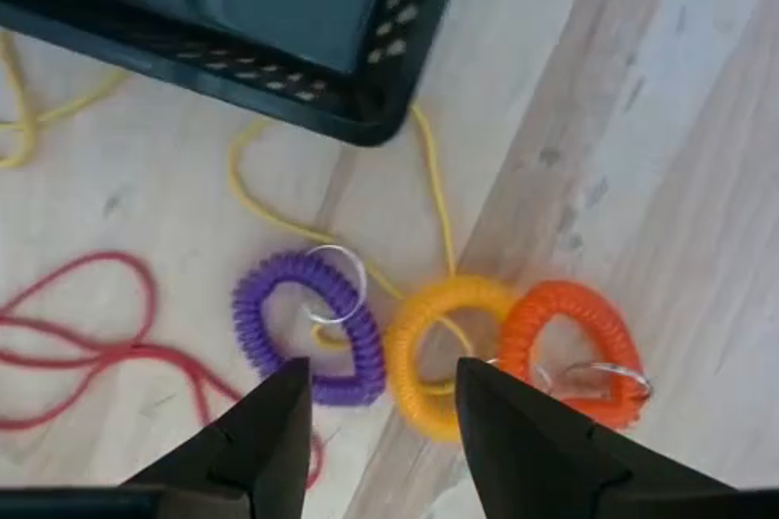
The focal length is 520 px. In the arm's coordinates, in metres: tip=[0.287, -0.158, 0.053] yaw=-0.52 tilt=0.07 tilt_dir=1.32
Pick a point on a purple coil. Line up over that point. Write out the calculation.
Purple coil: pixel (308, 328)
Where the gripper would land: (369, 296)
Gap right in the image: about -0.021 m
Gap up in the image: about -0.014 m
Image right, in the arm's axes = (cos(yaw), sin(yaw)) = (cos(-0.52), sin(-0.52)) = (0.868, -0.497)
Image up, in the arm's axes = (-sin(yaw), cos(yaw)) = (0.497, 0.868)
Move = gap right * image right + gap up * image up = -0.021 * (0.868, -0.497) + (-0.014) * (0.497, 0.868) = (-0.025, -0.002) m
Target = tip + move = (0.287, -0.158) + (-0.025, -0.002) = (0.262, -0.160) m
Length of the move = sqrt((-0.025)^2 + (-0.002)^2) = 0.025 m
Lined up before moving (within 0.02 m)? 0.025 >= 0.02, so no
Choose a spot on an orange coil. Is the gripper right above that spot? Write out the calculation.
Orange coil: pixel (567, 351)
Where the gripper would land: (369, 296)
Gap right in the image: about 0.063 m
Gap up in the image: about -0.017 m
Image right, in the arm's axes = (cos(yaw), sin(yaw)) = (cos(-0.52), sin(-0.52)) = (0.868, -0.497)
Image up, in the arm's axes = (-sin(yaw), cos(yaw)) = (0.497, 0.868)
Move = gap right * image right + gap up * image up = 0.063 * (0.868, -0.497) + (-0.017) * (0.497, 0.868) = (0.046, -0.046) m
Target = tip + move = (0.287, -0.158) + (0.046, -0.046) = (0.333, -0.204) m
Length of the move = sqrt(0.046^2 + (-0.046)^2) = 0.065 m
Lined up (within 0.02 m)? 0.065 >= 0.02, so no
